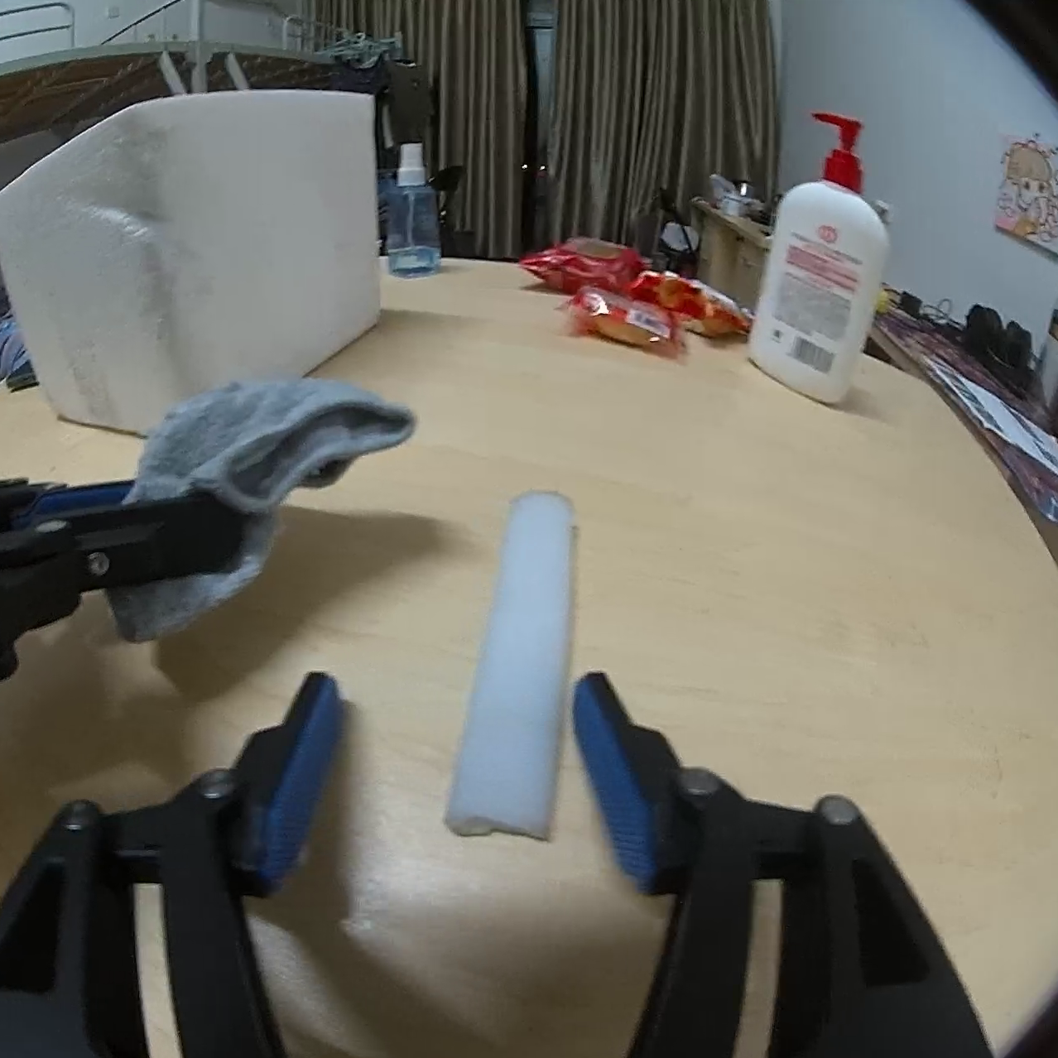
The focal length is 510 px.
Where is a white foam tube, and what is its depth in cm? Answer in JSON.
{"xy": [507, 766], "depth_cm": 10.7}
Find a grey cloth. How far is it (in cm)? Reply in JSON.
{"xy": [245, 444], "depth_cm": 10.8}
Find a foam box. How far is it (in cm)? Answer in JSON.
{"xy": [194, 242], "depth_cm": 15.4}
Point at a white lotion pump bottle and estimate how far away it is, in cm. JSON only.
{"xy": [829, 242], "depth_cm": 19.4}
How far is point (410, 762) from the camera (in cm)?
11.4
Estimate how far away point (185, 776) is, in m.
0.107
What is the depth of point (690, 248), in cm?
217.0
